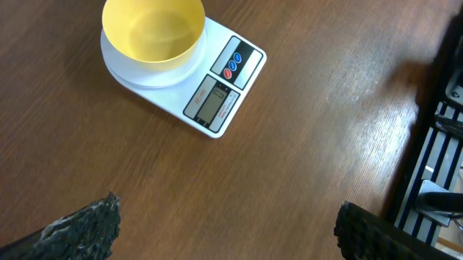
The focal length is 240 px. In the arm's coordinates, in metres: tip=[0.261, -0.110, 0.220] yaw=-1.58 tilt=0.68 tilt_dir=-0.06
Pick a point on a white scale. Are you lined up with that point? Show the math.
White scale: pixel (210, 84)
Going straight down, the gripper lands at: (224, 193)
Gap right in the picture ≈ -0.021 m
Gap up in the picture ≈ 0.149 m
Picture right, in the arm's axes = (cos(yaw), sin(yaw)) = (cos(-1.58), sin(-1.58)) = (-0.009, -1.000)
Picture up, in the arm's axes = (-sin(yaw), cos(yaw)) = (1.000, -0.009)
Move = gap right × picture right + gap up × picture up = -0.021 × (-0.009, -1.000) + 0.149 × (1.000, -0.009) = (0.149, 0.020) m
Goal = tip + move = (0.261, -0.110) + (0.149, 0.020) = (0.410, -0.090) m
Distance to move = √(0.149² + 0.020²) = 0.150 m
Lined up (within 0.02 m)? 0.150 ≥ 0.02, so no
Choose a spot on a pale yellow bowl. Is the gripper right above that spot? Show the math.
Pale yellow bowl: pixel (153, 28)
Going straight down, the gripper lands at: (224, 193)
Gap right in the picture ≈ -0.099 m
Gap up in the picture ≈ 0.218 m
Picture right, in the arm's axes = (cos(yaw), sin(yaw)) = (cos(-1.58), sin(-1.58)) = (-0.009, -1.000)
Picture up, in the arm's axes = (-sin(yaw), cos(yaw)) = (1.000, -0.009)
Move = gap right × picture right + gap up × picture up = -0.099 × (-0.009, -1.000) + 0.218 × (1.000, -0.009) = (0.219, 0.097) m
Goal = tip + move = (0.261, -0.110) + (0.219, 0.097) = (0.480, -0.013) m
Distance to move = √(0.219² + 0.097²) = 0.240 m
Lined up (within 0.02 m)? 0.240 ≥ 0.02, so no
